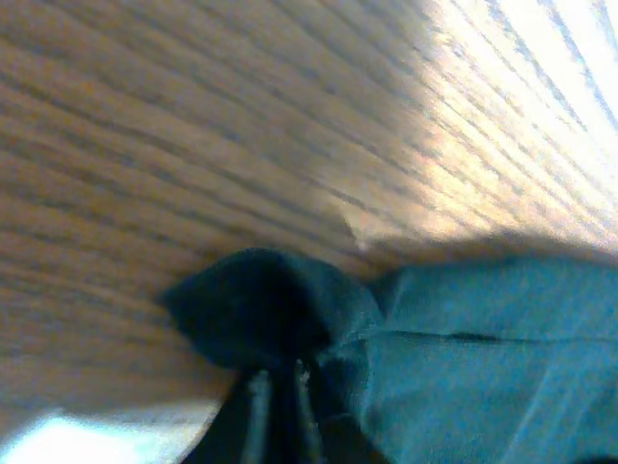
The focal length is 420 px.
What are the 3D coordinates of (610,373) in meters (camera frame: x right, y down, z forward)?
(0.142, 0.067, 0.205)

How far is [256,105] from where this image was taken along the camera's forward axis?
0.079m

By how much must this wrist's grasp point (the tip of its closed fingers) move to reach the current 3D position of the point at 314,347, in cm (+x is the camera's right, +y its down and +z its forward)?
(0.9, -0.7, 0.5)

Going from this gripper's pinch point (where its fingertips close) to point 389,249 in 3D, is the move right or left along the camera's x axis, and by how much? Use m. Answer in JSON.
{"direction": "right", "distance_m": 0.028}

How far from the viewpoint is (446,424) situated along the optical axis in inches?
5.75

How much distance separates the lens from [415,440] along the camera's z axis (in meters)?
0.139

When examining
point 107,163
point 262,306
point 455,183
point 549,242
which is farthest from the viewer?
point 549,242

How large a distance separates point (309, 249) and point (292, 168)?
0.76 inches

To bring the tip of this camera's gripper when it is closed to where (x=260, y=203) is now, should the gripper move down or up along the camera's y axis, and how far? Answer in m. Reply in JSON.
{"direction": "up", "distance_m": 0.040}

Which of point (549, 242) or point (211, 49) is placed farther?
point (549, 242)

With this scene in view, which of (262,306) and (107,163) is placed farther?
(262,306)

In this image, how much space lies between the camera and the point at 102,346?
0.248 feet

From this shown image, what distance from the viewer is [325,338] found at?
10.0 centimetres

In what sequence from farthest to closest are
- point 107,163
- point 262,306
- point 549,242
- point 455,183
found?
point 549,242, point 455,183, point 262,306, point 107,163

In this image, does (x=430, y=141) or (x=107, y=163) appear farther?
(x=430, y=141)

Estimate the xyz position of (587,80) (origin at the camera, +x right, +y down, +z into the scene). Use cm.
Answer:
(8.6, -4.7, 13.4)

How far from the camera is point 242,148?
0.080m

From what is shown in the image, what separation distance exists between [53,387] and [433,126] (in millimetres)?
99

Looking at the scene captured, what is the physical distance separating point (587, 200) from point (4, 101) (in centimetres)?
17.4

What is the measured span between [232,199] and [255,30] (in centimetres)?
3.1

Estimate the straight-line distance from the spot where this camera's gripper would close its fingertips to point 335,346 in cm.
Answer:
1.7

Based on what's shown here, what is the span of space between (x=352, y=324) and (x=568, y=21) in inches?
4.08

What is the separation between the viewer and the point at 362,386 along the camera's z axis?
117mm

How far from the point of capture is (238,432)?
6.1 cm

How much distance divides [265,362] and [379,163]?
5.2 centimetres

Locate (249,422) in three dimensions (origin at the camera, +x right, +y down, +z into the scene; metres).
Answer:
(-0.009, 0.030, 0.064)

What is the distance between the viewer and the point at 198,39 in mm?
70
